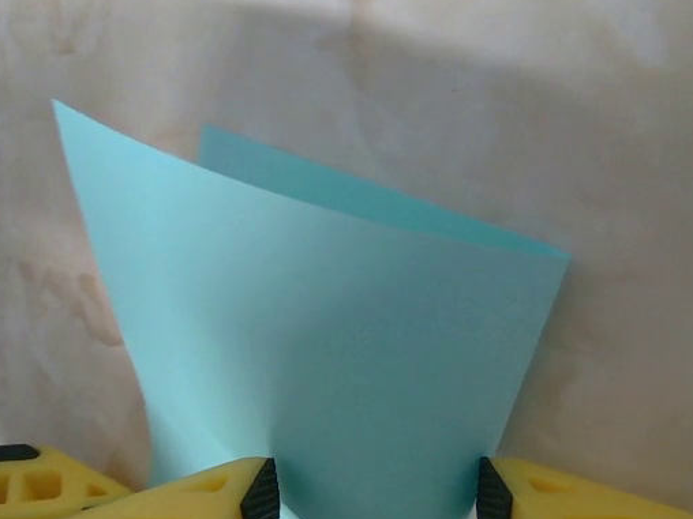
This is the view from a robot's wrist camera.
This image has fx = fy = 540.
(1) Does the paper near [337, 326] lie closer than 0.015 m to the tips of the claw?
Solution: No
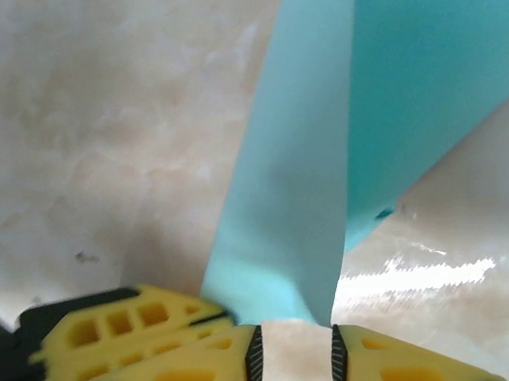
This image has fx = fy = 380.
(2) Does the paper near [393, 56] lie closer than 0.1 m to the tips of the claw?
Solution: Yes
